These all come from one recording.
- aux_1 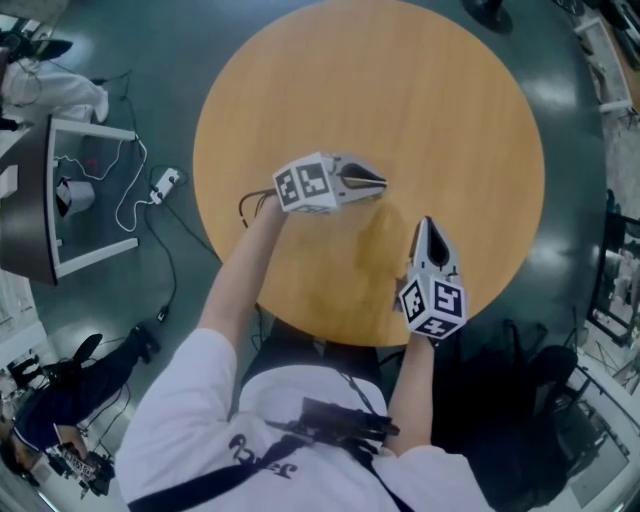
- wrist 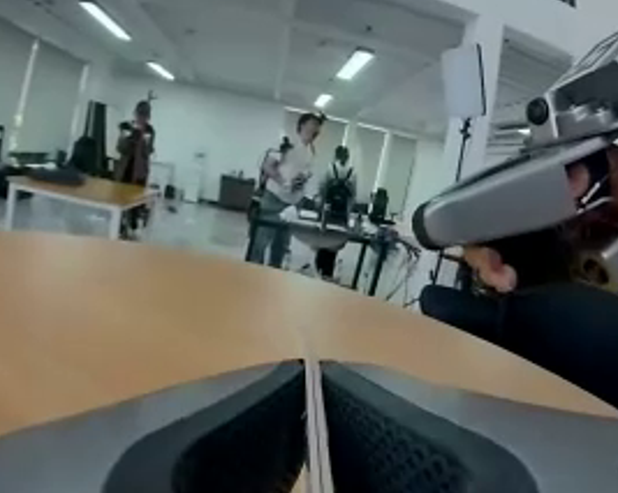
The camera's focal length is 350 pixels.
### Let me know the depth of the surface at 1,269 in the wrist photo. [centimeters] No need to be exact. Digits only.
34

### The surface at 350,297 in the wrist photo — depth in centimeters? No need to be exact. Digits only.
54

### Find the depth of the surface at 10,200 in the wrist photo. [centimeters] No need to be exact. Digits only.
209

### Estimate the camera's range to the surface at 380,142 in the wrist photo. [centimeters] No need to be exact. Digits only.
509

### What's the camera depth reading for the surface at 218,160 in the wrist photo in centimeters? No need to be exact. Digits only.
522

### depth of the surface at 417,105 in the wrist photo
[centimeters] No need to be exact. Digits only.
455

